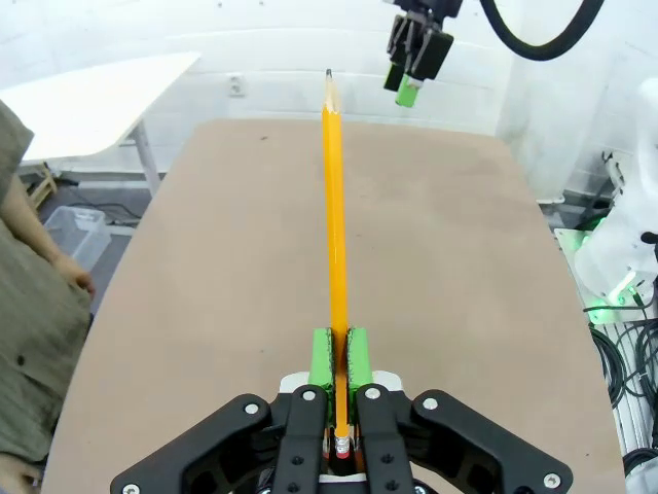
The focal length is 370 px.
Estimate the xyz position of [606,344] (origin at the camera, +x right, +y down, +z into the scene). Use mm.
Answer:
(474, 159, 496)

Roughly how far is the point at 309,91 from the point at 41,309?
1.387 meters

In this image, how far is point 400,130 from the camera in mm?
650

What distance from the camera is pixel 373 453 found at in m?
0.079

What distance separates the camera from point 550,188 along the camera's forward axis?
1.676 m

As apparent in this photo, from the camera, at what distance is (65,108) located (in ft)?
2.448

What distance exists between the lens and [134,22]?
1.266 m

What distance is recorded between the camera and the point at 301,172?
1.807 ft

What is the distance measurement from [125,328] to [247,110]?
1.445 meters

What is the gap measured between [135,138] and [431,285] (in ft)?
2.725

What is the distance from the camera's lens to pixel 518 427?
302 mm

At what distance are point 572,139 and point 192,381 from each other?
1852 millimetres

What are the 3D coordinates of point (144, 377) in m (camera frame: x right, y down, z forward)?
(-0.183, 0.126, 0.327)

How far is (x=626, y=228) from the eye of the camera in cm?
48.5

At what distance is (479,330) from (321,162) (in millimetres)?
343

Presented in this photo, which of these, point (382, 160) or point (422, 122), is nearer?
point (382, 160)

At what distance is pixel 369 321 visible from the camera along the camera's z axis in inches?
15.08

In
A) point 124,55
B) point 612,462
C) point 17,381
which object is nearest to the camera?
point 612,462

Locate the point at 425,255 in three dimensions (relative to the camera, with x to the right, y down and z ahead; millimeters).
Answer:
(119, 6, 446)

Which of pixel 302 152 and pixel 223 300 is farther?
pixel 302 152

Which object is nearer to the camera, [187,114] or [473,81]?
[473,81]

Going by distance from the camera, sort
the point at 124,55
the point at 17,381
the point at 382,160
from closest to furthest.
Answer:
the point at 17,381, the point at 382,160, the point at 124,55

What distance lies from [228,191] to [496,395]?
0.428m
